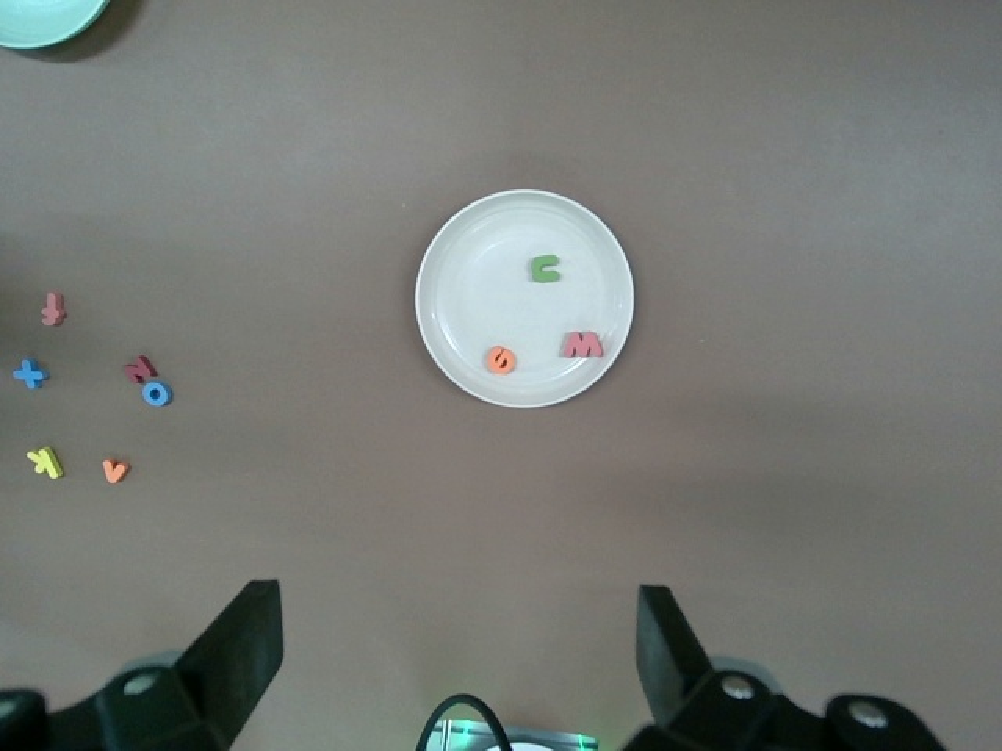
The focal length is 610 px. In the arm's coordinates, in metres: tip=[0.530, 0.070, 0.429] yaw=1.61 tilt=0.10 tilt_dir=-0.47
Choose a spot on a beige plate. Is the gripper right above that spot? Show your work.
Beige plate: pixel (525, 299)
Spot straight below the gripper: (511, 348)
Error right in the picture ≈ 0.014 m
Error up in the picture ≈ 0.046 m
Picture right, in the arm's axes = (cos(yaw), sin(yaw)) = (cos(1.61), sin(1.61)) = (-0.039, 0.999)
Picture up, in the arm's axes = (-sin(yaw), cos(yaw)) = (-0.999, -0.039)
Move = error right * picture right + error up * picture up = 0.014 * (-0.039, 0.999) + 0.046 * (-0.999, -0.039) = (-0.046, 0.012) m
Goal = tip + move = (0.530, 0.070) + (-0.046, 0.012) = (0.484, 0.082) m
Distance to move = sqrt((-0.046)^2 + 0.012^2) = 0.048 m
Lined up (within 0.02 m)? 0.048 >= 0.02, so no
